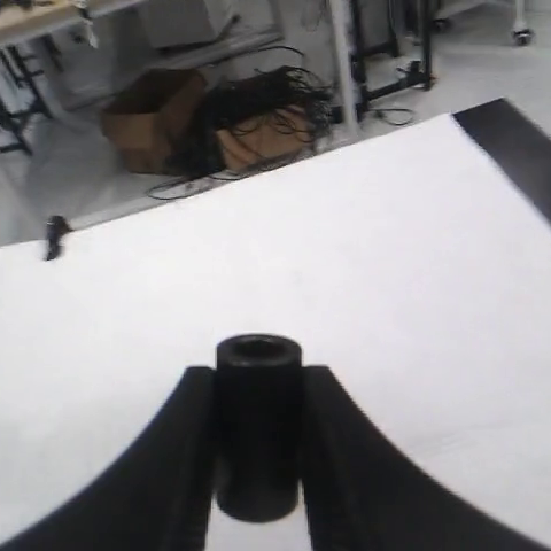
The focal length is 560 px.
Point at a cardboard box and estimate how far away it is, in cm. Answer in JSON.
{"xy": [147, 119], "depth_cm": 201.9}
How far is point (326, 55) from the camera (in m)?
2.56
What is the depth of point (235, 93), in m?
2.07
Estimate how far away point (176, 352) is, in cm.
53.9
